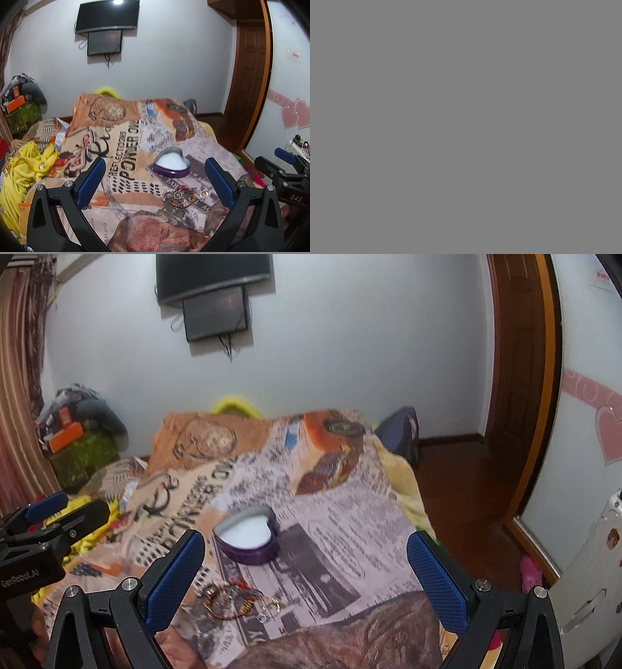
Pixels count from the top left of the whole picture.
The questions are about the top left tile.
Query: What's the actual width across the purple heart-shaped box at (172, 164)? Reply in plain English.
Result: 10.0cm, roughly.
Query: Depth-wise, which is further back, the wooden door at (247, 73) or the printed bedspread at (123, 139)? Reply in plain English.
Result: The wooden door, it's more distant.
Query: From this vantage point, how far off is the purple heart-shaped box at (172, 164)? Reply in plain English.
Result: Roughly 31.8cm.
